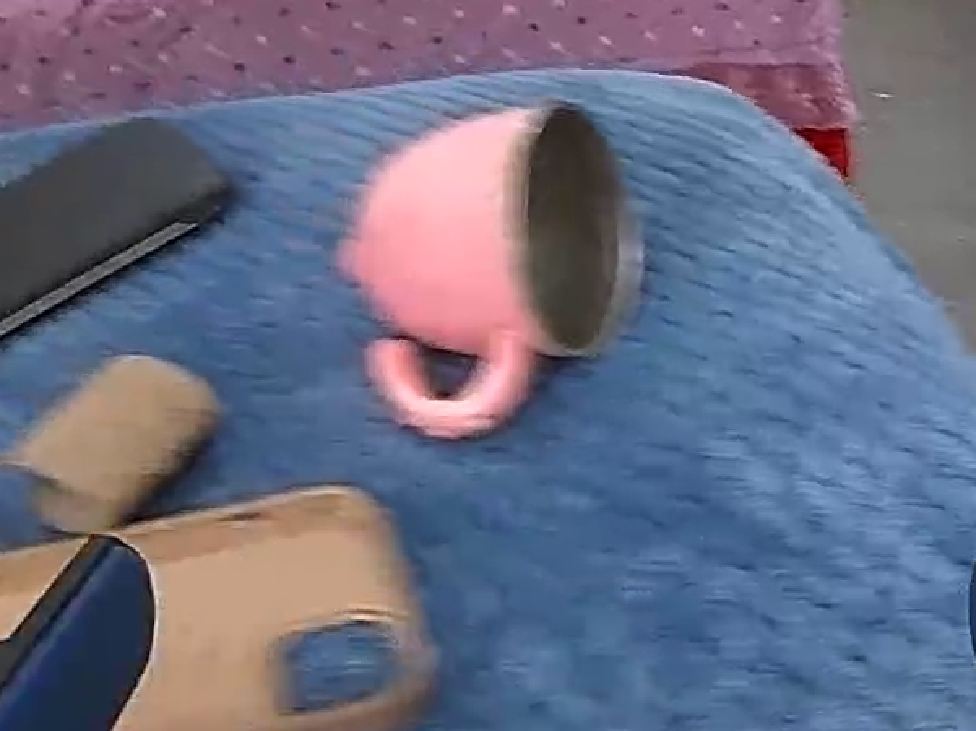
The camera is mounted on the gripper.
To place the black phone near column 46, row 241 at the tan phone case near column 233, row 647, the robot would have to move it horizontally to the right in the image.
toward the black phone near column 46, row 241, the camera-relative depth direction for the tan phone case near column 233, row 647: farther
The cardboard tube near column 111, row 444 lies, in relation to the tipped pink cup near column 500, row 257, on the left side of it in the image.
In this shot, the vertical image direction of the tan phone case near column 233, row 647 with respect to the black phone near column 46, row 241 is down.
Toward the tan phone case near column 233, row 647, the tipped pink cup near column 500, row 257 must move in the image in this vertical direction: down.
Considering only the image's vertical axis, the way the cardboard tube near column 111, row 444 lies from the tipped pink cup near column 500, row 257 is down.
